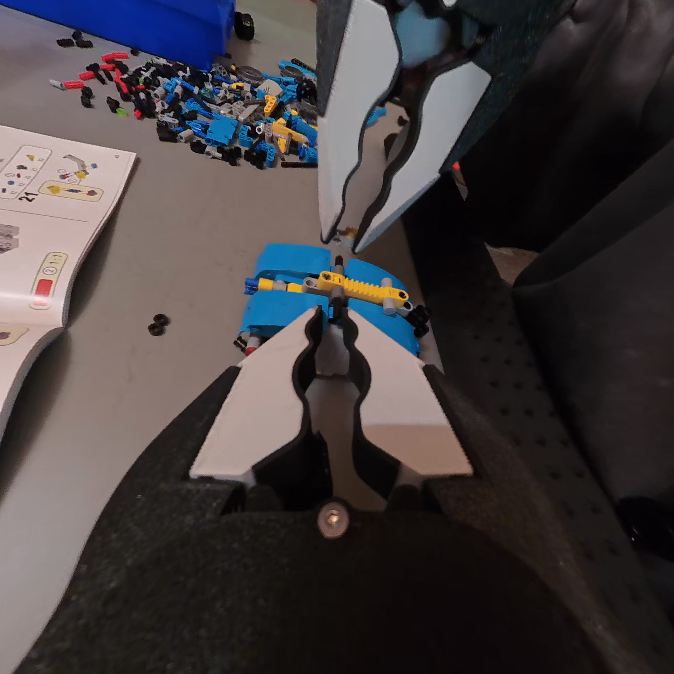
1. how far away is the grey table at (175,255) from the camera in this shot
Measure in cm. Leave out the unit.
21.4
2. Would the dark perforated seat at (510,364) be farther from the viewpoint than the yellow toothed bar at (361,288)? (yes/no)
Yes.
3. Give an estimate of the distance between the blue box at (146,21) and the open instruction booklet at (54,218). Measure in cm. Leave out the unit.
32.5
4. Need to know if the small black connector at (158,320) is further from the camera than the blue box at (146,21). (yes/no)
No.
